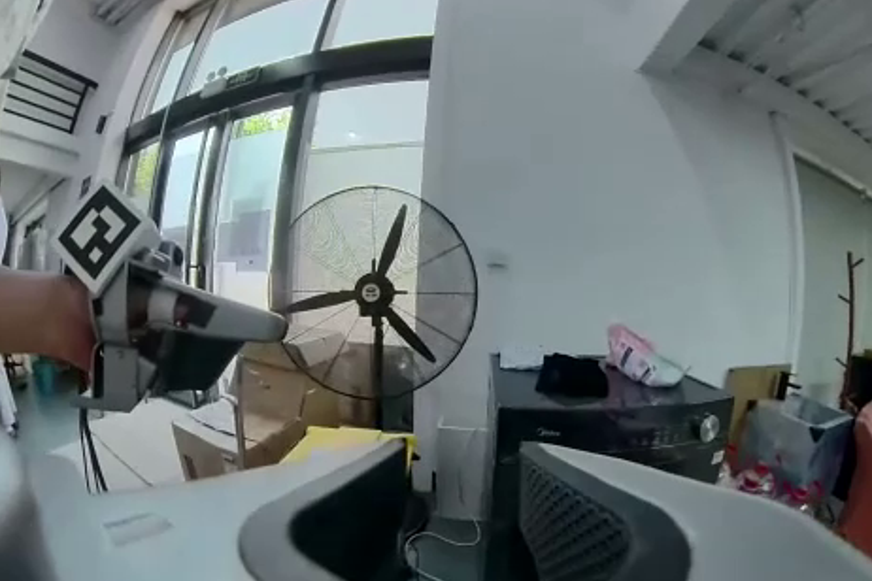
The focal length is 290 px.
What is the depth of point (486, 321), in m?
1.284
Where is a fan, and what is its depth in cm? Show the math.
Position in the image: (380, 272)
Endpoints: (291, 231), (456, 354)
Size in pixels = √((456 - 291)² + (354 - 231)²) = 206 px
Physical size ≈ 75.1 cm
Distance from the camera = focal length · physical size / size in pixels = 290 · 75.1 / 206 = 105.7 cm
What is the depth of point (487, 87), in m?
1.207
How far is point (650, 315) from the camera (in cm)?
123.3
